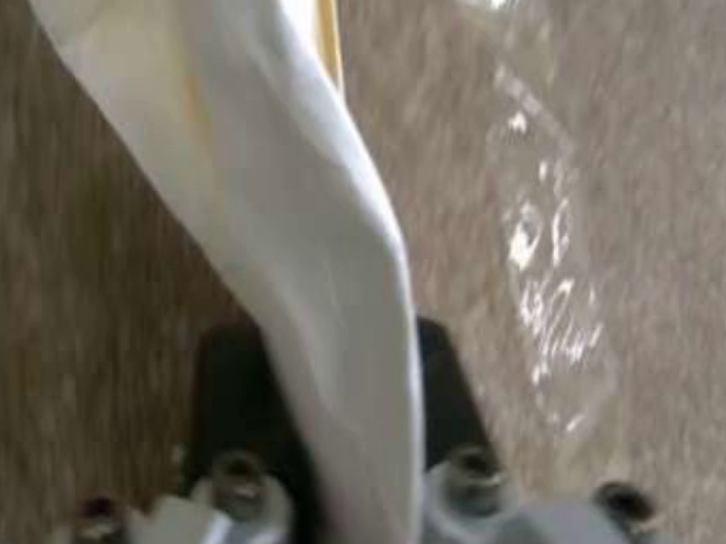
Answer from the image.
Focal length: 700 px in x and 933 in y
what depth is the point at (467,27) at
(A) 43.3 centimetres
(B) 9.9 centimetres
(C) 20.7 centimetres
C
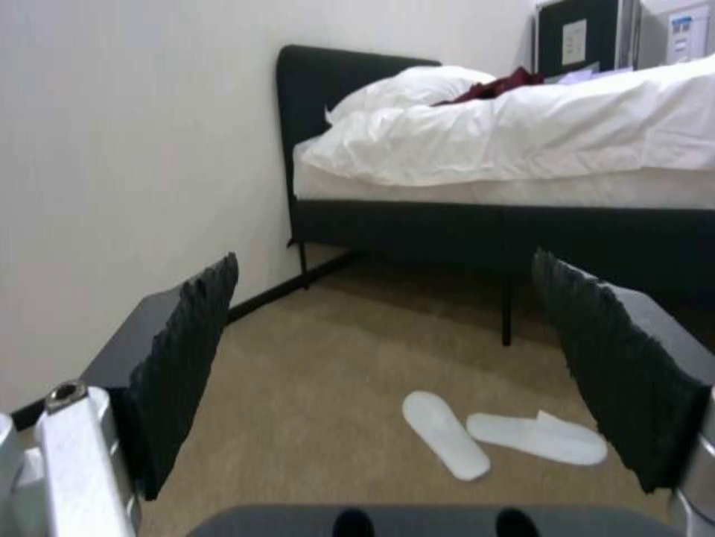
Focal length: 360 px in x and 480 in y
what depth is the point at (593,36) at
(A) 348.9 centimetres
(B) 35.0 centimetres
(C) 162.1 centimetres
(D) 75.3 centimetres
A
